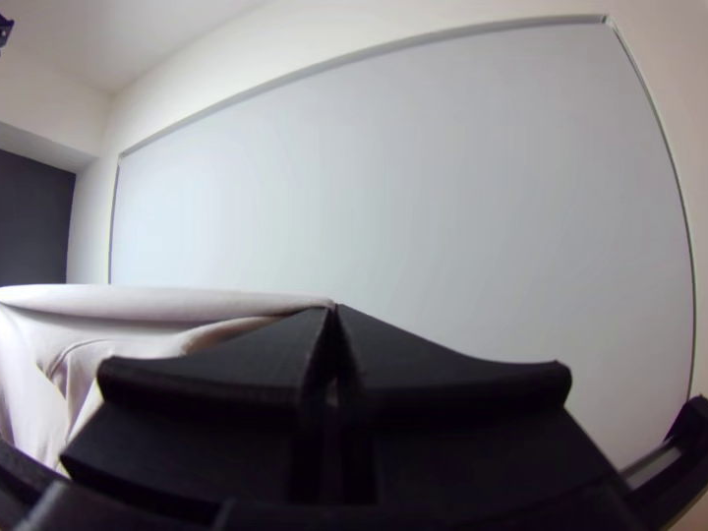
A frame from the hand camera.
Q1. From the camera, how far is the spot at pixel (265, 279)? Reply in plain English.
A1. Along the camera's viewing axis, the spot at pixel (265, 279) is 0.812 m out.

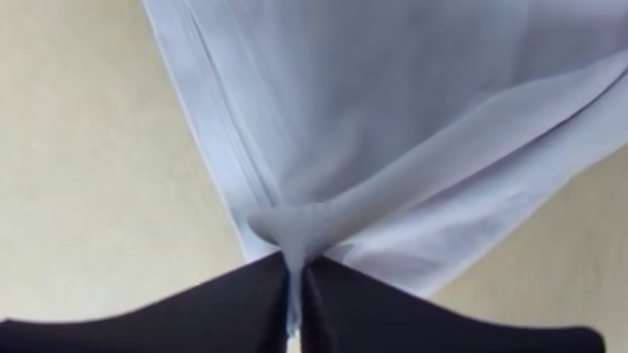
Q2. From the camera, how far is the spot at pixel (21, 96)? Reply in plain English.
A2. Along the camera's viewing axis, the spot at pixel (21, 96) is 0.158 m out.

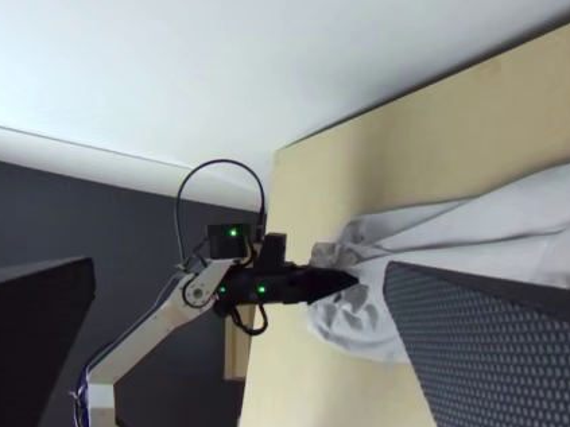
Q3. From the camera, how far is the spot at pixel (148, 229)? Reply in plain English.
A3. Along the camera's viewing axis, the spot at pixel (148, 229) is 1.833 m out.

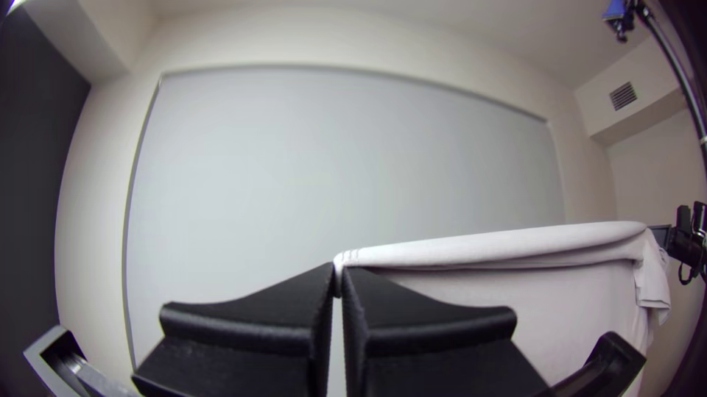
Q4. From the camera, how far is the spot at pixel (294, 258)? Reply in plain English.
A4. Along the camera's viewing axis, the spot at pixel (294, 258) is 0.714 m out.

